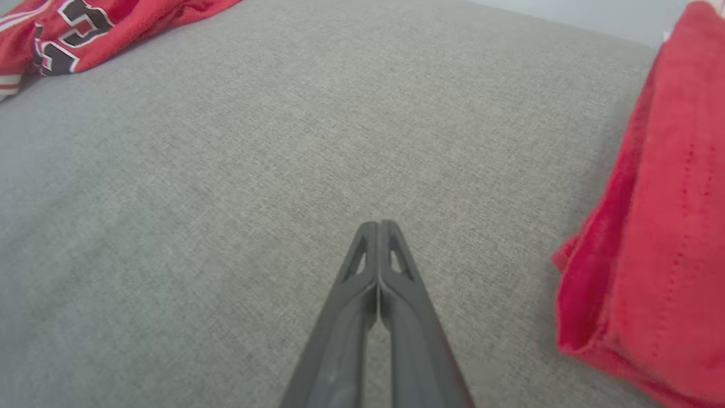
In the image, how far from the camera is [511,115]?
6.78 inches

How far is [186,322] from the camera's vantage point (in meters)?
0.135

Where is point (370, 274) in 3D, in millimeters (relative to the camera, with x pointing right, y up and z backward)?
(2, -18, -82)

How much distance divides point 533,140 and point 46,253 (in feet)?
0.846

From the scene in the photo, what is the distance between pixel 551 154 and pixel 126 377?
0.674ft

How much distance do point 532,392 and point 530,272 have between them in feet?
0.138

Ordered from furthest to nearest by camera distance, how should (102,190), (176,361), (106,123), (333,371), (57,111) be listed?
(57,111) → (106,123) → (102,190) → (176,361) → (333,371)

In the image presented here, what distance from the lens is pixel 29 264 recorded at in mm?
177

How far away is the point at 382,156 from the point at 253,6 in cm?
25.6

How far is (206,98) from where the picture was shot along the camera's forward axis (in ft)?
0.745

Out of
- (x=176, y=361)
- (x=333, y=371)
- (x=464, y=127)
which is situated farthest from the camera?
(x=464, y=127)

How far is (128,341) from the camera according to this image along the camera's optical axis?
0.449 ft

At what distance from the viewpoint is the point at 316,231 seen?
147 millimetres

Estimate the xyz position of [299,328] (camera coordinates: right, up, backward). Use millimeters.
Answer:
(-23, -47, -123)

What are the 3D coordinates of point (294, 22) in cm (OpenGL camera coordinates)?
(-5.6, 15.1, -28.6)

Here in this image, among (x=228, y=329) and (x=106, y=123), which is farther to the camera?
(x=106, y=123)

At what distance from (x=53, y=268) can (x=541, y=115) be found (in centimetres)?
26.3

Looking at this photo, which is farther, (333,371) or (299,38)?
(299,38)

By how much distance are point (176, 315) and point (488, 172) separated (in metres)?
0.148

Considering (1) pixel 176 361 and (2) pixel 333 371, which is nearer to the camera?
(2) pixel 333 371

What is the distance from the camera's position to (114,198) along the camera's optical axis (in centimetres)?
18.7

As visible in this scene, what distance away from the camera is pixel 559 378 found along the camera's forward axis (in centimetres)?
9.6

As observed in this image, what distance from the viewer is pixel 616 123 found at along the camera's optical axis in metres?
0.159
